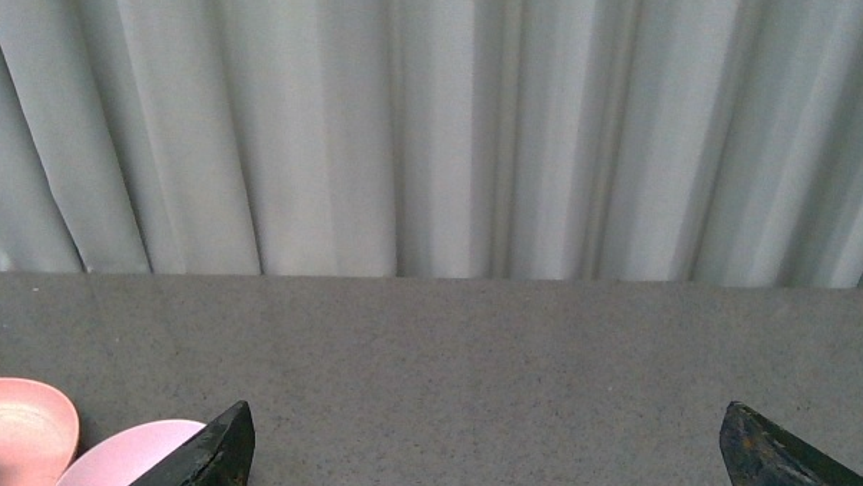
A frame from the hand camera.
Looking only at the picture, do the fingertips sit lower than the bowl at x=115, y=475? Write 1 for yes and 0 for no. 0
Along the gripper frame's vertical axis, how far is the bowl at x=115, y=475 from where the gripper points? 0.260 meters down
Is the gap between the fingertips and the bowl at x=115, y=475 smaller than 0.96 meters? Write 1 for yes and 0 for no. 1
